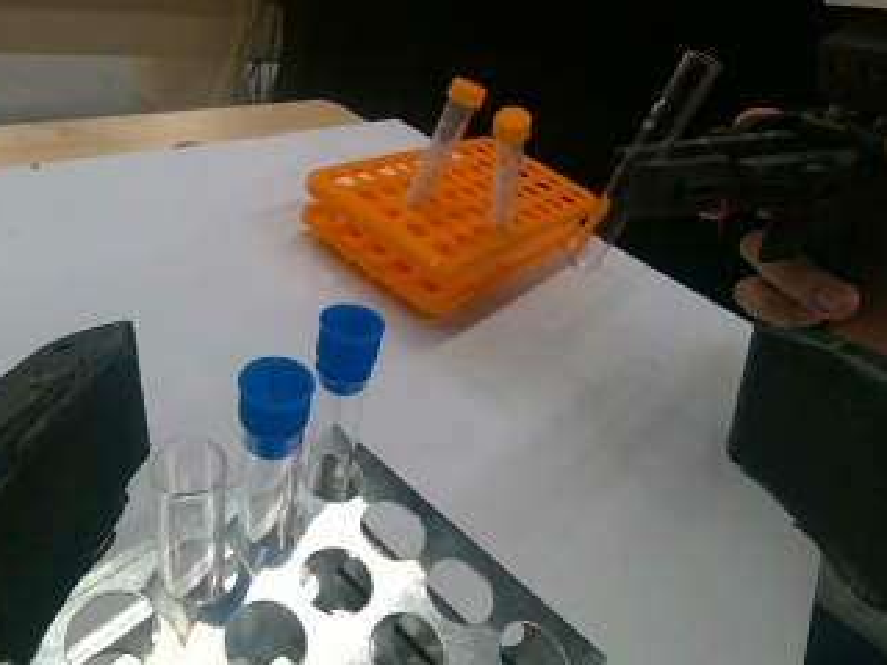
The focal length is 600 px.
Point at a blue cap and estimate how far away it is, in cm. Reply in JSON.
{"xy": [350, 328], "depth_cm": 15.1}
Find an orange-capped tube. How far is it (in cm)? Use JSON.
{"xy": [467, 92], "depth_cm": 34.9}
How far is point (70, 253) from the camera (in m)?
0.339
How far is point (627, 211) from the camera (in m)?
0.257
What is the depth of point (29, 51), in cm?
141.5
